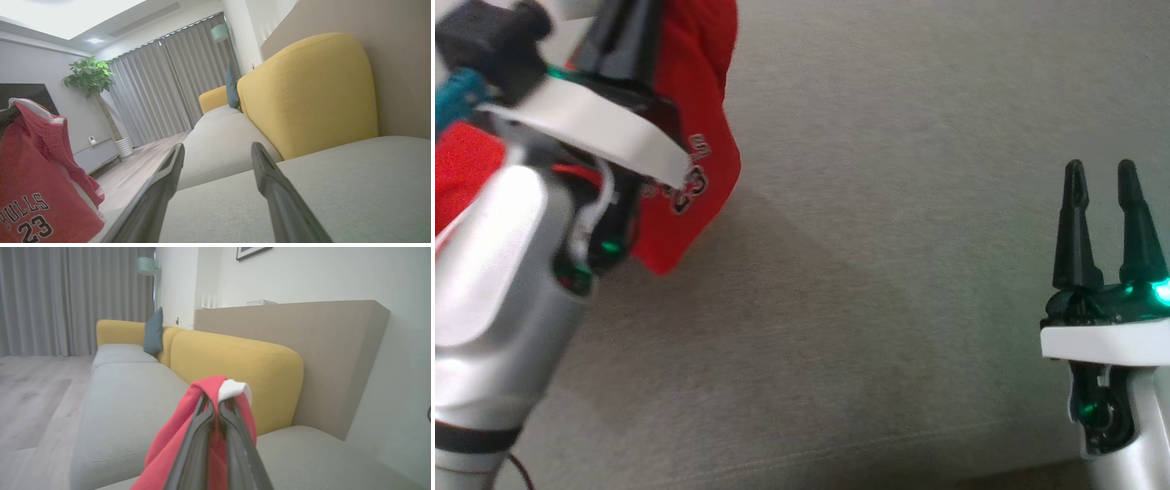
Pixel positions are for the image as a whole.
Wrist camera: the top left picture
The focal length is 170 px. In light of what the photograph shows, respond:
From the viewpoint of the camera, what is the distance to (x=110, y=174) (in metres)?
2.489

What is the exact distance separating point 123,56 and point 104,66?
2.192 ft

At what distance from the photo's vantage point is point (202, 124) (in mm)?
1660

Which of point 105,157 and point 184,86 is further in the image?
point 184,86

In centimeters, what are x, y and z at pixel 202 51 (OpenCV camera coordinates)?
(-27.8, -178.9, 354.3)

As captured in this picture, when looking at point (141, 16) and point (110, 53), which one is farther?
point (110, 53)

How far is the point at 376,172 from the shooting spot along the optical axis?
29.9 centimetres

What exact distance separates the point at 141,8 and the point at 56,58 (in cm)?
171.5

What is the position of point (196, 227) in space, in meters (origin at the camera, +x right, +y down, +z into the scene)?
(-0.037, 0.177, 0.317)

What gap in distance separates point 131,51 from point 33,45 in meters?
1.608

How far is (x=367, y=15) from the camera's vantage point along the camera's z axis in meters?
0.465

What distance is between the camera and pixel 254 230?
26.8 cm

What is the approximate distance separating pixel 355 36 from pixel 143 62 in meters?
3.952

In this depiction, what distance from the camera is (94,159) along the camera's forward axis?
248.4cm

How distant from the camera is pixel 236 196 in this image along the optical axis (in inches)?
14.52

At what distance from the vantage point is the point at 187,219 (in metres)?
0.348

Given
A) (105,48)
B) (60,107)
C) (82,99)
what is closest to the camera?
(60,107)
